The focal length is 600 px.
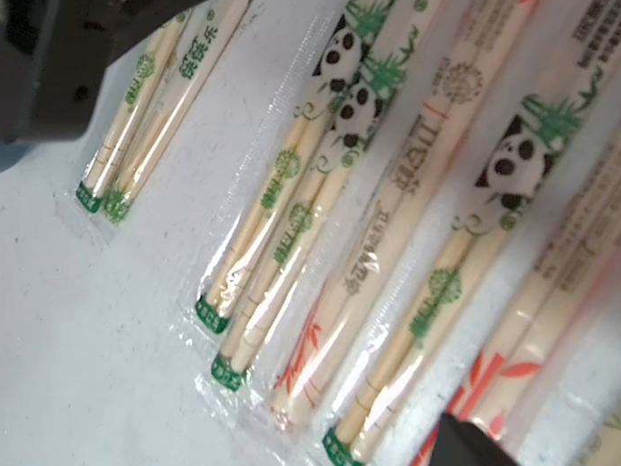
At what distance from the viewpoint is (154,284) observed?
213mm

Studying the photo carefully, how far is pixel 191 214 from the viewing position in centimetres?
20.4

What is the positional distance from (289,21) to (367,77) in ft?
0.103

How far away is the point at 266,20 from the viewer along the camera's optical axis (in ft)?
0.597

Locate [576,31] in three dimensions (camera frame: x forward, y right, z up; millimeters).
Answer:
(144, 59, 43)

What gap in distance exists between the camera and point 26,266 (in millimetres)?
246

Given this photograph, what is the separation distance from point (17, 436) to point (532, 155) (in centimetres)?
22.8

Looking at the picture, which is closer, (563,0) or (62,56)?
(62,56)

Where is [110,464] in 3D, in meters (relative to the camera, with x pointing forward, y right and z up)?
(0.230, -0.076, -0.079)

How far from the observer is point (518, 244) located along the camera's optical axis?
15.6cm

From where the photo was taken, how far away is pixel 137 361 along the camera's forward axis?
0.220 metres

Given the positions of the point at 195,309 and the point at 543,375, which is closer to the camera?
the point at 543,375

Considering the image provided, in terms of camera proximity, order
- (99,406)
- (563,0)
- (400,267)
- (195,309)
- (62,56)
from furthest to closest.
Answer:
(99,406) > (195,309) > (400,267) > (563,0) > (62,56)

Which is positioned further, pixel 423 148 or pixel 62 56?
pixel 423 148

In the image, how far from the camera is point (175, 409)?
0.699 feet

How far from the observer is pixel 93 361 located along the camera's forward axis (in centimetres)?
23.0

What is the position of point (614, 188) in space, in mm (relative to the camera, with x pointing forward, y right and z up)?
(145, 63, 11)

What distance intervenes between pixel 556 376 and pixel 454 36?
0.077m

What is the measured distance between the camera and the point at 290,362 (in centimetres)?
18.5

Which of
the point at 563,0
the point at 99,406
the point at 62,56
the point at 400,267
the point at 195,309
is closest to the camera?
the point at 62,56

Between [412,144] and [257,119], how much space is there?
51mm

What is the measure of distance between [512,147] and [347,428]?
0.082 metres

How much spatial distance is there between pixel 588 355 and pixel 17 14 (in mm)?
136
